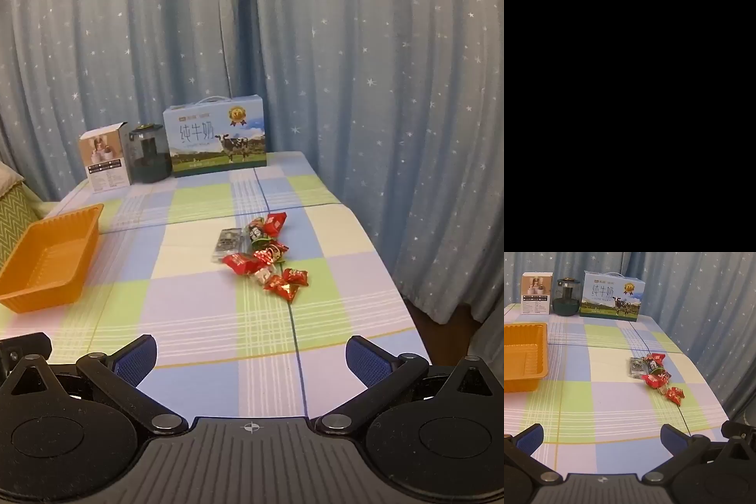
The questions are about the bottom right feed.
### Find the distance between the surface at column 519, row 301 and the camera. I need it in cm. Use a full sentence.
The estimated depth of the surface at column 519, row 301 from the camera is 98.1 cm.

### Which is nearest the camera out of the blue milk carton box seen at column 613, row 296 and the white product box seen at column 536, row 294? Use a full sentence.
Of the blue milk carton box seen at column 613, row 296 and the white product box seen at column 536, row 294, the camera is closer to the white product box.

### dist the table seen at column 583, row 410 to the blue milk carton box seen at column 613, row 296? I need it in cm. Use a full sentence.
From the table seen at column 583, row 410 to the blue milk carton box seen at column 613, row 296 it is 57.4 cm.

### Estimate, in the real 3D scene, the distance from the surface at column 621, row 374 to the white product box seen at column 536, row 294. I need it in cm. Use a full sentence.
Going straight from the surface at column 621, row 374 to the white product box seen at column 536, row 294 covers 52.1 cm.

